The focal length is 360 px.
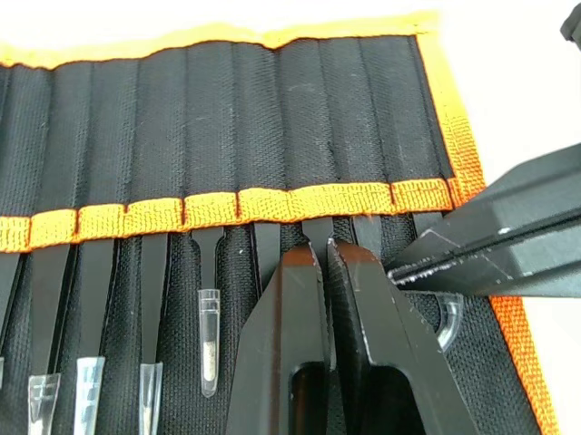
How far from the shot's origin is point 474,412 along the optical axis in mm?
88

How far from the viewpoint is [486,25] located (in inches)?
5.44

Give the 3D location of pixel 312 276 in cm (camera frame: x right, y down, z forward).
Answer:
(0.4, 1.2, 7.3)

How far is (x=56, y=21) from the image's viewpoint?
0.449ft

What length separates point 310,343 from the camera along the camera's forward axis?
0.058 meters

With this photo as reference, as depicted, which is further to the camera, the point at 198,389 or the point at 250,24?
the point at 250,24

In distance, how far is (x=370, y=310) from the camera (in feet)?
0.216

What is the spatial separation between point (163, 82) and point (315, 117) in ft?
0.184

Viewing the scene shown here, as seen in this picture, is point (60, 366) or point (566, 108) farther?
point (566, 108)

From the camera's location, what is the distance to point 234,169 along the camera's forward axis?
11.3 centimetres

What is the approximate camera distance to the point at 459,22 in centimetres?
13.8

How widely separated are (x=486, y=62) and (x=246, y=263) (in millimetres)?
115

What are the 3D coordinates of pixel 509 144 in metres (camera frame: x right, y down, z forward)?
(0.075, -0.024, 0.121)

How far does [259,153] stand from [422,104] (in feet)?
0.196

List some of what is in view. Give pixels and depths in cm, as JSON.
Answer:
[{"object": "tweezers", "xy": [208, 271], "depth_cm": 10.2}, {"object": "tool roll", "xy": [227, 118], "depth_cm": 12.0}]

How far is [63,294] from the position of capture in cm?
10.0

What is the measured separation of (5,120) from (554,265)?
16.3cm
